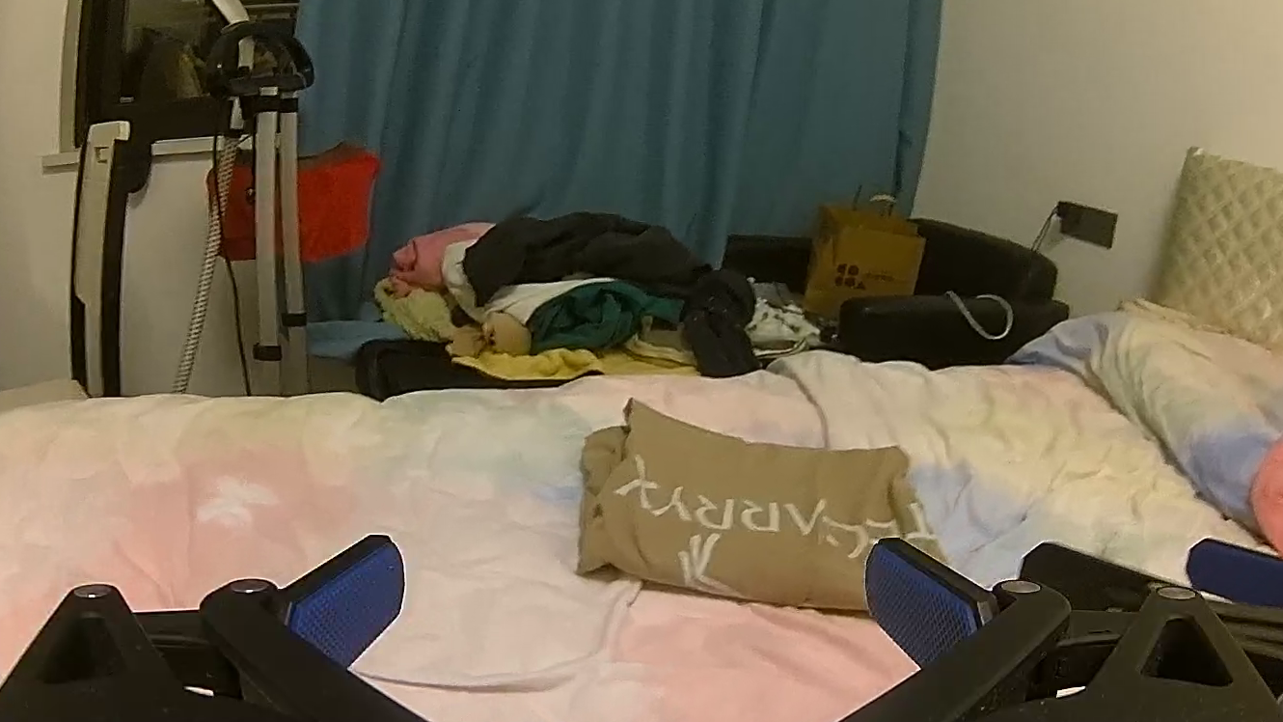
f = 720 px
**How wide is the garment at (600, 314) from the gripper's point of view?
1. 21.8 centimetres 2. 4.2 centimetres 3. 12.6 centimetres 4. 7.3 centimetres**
3.

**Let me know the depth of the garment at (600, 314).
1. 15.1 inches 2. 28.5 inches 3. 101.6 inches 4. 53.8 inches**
4.

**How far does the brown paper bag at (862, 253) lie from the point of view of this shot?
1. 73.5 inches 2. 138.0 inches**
1.

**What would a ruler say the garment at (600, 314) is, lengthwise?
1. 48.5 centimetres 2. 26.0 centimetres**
2.

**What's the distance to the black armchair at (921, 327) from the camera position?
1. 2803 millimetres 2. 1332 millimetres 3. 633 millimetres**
2.

